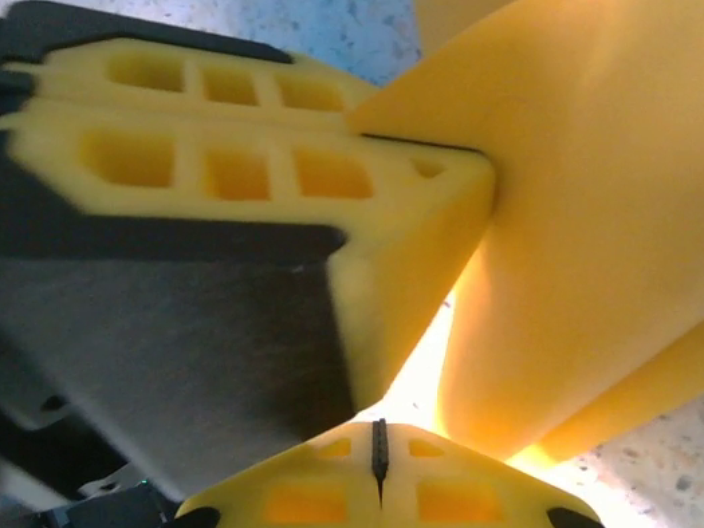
- point (321, 161) camera distance: 2.7 inches
- lens-to-sheet located at (613, 197) distance: 2.6 inches
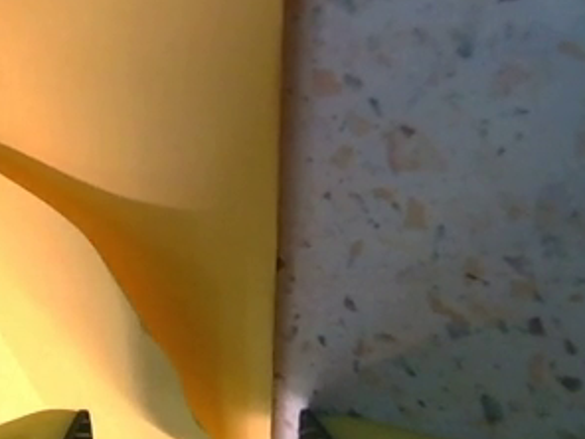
- point (374, 311) camera distance: 3.2 inches
- lens-to-point (121, 147) distance: 3.5 inches
